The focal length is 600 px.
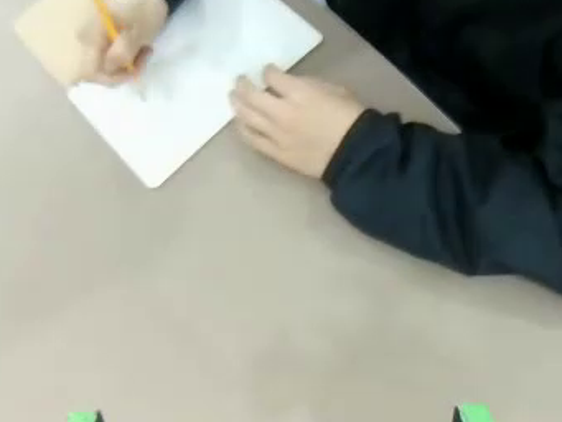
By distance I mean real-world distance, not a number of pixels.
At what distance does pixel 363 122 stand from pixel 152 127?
0.657 feet

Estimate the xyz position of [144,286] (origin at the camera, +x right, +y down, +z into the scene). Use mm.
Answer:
(-120, 63, 511)

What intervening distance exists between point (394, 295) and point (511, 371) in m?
0.116

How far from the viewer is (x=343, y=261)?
492 millimetres

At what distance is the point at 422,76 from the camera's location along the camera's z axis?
57.5 cm

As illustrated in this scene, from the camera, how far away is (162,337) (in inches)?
19.60

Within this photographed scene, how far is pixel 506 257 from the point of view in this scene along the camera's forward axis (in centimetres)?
42.6

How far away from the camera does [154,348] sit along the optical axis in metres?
0.496

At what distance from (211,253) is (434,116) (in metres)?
0.227

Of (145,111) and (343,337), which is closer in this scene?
(343,337)

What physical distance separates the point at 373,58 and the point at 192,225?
0.221 meters

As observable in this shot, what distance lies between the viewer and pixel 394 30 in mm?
567

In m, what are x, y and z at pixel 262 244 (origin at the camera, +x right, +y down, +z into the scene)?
(-0.015, 0.028, 0.505)

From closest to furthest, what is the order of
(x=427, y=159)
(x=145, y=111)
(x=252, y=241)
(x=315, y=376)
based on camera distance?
(x=427, y=159)
(x=315, y=376)
(x=252, y=241)
(x=145, y=111)

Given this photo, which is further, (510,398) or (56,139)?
(56,139)

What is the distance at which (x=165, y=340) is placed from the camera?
0.497m

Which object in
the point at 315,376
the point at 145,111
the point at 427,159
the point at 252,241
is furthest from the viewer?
the point at 145,111

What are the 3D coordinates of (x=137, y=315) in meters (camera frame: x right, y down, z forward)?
(-0.125, 0.089, 0.506)

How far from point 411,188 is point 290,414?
204 mm

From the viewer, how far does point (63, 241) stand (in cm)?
53.4

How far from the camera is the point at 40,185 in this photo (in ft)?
1.813

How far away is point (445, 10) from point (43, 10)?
425mm

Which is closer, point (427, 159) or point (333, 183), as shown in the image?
point (427, 159)
